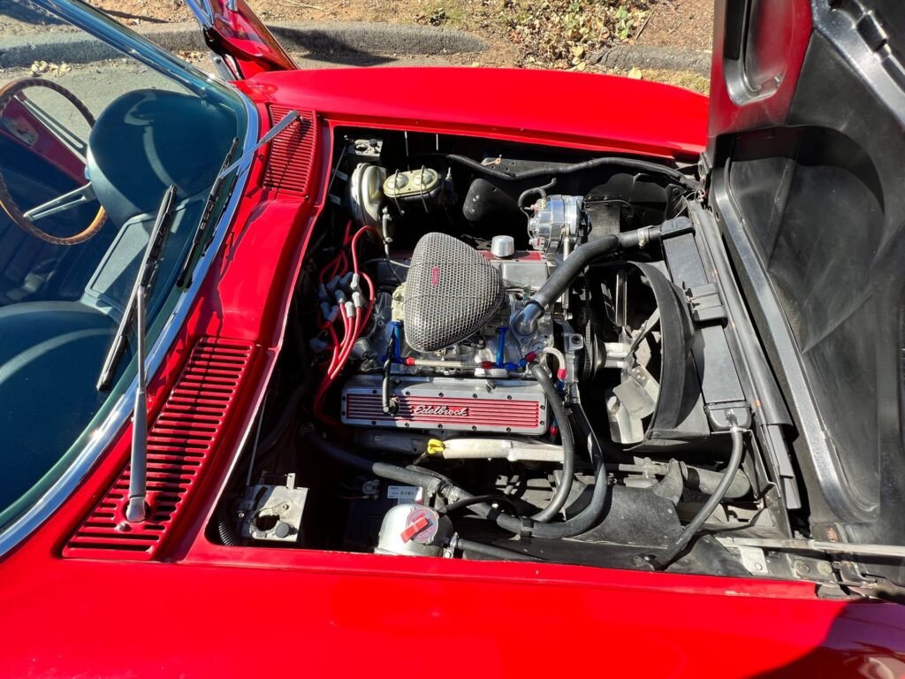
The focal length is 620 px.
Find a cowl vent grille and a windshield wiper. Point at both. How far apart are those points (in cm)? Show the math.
Cowl vent grille: at (170, 455), depth ≈ 110.8 cm
Windshield wiper: at (141, 378), depth ≈ 105.6 cm
Offset in the image plane ≈ 14.4 cm
Depth offset = 110.8 - 105.6 = 5.2 cm
Distance = √(offset in the image plane² + depth offset²) = √(14.4² + 5.2²) = 15.3 cm
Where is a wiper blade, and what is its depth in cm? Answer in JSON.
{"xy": [139, 290], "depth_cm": 109.7}
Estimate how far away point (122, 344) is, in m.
1.107
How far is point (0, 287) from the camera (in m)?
1.070
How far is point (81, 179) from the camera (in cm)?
126.6
